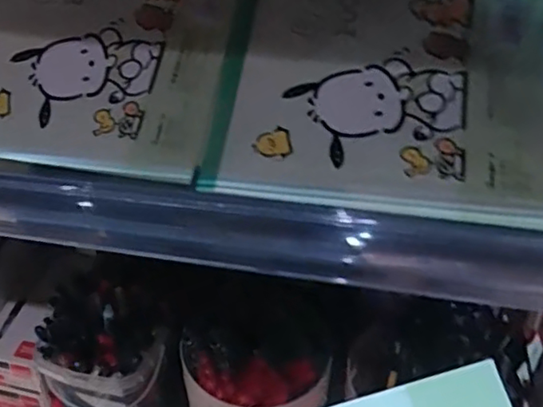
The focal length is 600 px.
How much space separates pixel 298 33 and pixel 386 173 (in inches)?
4.23

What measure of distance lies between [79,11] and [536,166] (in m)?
0.289

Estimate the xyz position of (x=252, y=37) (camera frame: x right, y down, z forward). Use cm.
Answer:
(-1.3, -10.5, 38.2)

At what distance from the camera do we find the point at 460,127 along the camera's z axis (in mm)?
353

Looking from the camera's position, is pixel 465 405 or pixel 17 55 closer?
pixel 465 405

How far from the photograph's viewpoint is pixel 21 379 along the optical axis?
0.544 metres

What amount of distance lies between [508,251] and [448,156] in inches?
2.28

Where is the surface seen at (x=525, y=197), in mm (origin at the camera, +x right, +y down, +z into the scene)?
(125, -3, 329)

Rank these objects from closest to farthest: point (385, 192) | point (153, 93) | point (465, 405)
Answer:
point (465, 405) < point (385, 192) < point (153, 93)

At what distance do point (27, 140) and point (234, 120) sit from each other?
0.130 m

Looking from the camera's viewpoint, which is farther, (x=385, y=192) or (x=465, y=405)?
(x=385, y=192)

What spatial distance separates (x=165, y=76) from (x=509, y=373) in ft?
1.162

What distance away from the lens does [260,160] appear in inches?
13.70

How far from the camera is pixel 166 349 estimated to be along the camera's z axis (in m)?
0.527

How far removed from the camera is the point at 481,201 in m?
0.326

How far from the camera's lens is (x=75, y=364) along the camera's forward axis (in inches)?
19.57

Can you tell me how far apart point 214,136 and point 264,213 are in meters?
0.055

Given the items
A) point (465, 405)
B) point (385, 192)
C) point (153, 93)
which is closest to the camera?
point (465, 405)

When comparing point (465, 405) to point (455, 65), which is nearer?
point (465, 405)

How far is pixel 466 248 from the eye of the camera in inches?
12.95

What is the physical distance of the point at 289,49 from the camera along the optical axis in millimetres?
377

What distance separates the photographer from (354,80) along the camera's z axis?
36.8 centimetres

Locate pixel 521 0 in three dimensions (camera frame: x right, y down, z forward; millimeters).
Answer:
(145, -121, 388)
